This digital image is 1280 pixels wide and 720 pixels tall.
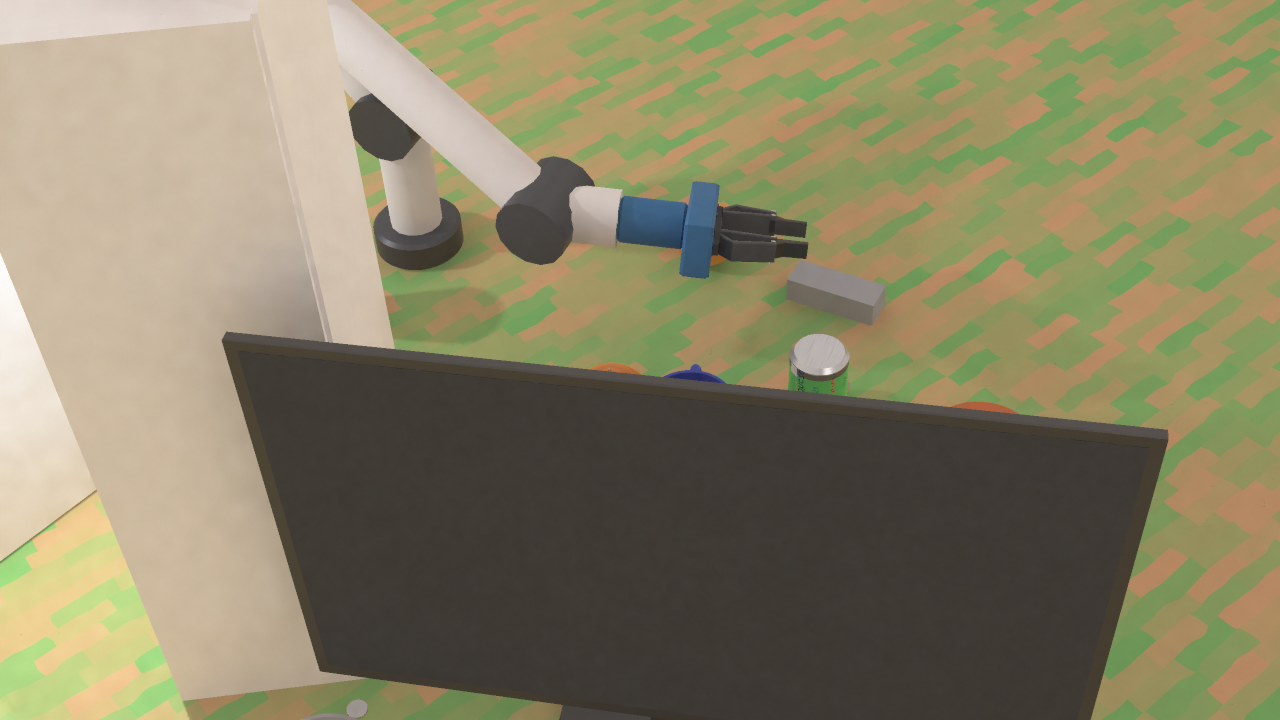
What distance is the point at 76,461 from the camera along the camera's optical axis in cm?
148.0

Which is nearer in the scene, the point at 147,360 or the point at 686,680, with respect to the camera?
the point at 147,360

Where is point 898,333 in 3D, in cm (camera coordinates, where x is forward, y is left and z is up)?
(163.5, -26.3, 2.7)

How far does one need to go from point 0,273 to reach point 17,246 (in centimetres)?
34.8

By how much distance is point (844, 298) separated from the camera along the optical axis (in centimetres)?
163.7

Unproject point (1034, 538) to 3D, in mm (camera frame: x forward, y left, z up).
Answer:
(997, -245, -111)

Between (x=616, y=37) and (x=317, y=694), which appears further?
(x=616, y=37)

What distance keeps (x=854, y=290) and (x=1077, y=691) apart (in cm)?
62.8

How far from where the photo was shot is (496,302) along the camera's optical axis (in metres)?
1.691

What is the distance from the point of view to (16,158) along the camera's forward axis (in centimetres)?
96.0

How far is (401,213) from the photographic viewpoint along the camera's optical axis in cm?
170.3

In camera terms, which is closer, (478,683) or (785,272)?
(478,683)

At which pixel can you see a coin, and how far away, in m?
(357, 709), 1.329 m

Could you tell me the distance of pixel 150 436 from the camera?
1130 millimetres

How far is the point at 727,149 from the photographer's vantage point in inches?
73.61

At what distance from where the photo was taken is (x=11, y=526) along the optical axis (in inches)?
57.09

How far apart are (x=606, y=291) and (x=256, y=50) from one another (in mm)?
797

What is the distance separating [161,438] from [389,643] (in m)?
0.230
